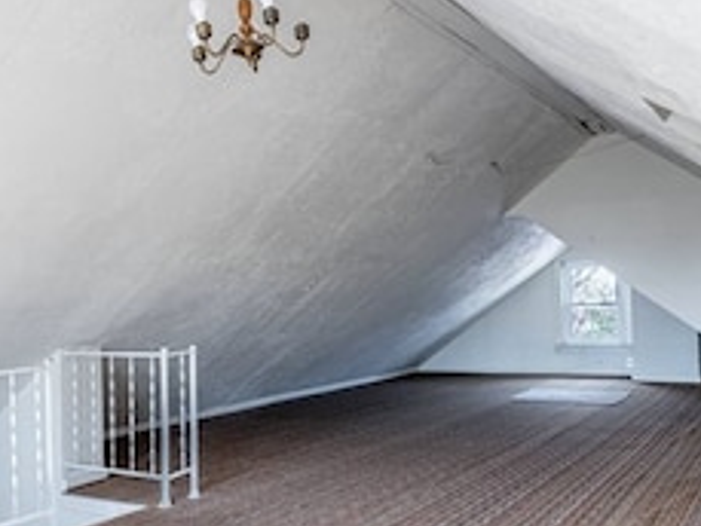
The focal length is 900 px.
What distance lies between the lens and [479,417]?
8426 millimetres

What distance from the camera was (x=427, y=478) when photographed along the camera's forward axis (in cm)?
565

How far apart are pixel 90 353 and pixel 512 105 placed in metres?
3.63

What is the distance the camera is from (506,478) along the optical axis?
5.69 m

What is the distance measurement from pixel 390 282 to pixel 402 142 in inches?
90.2

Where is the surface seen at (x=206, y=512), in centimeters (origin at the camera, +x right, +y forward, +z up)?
(-77, 468, -133)

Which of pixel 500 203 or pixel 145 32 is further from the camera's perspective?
pixel 500 203

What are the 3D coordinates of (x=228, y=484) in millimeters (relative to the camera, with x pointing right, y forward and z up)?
(-755, 5365, -1353)

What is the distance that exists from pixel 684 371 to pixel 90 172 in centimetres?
894

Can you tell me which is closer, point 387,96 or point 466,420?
point 387,96

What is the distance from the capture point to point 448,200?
25.1ft

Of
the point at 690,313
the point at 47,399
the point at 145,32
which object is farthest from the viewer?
the point at 690,313

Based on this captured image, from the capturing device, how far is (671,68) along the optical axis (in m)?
2.85

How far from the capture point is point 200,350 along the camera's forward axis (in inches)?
268

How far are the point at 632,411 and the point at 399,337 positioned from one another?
2636 mm

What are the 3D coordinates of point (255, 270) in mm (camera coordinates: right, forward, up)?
(-672, 6144, -58)

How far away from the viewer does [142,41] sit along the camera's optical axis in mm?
3728

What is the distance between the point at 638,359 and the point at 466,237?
3.98 meters

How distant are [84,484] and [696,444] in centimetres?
442

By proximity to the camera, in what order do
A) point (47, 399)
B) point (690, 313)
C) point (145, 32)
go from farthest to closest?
point (690, 313) > point (47, 399) > point (145, 32)

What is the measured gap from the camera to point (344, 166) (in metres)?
5.90

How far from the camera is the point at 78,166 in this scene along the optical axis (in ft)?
13.0
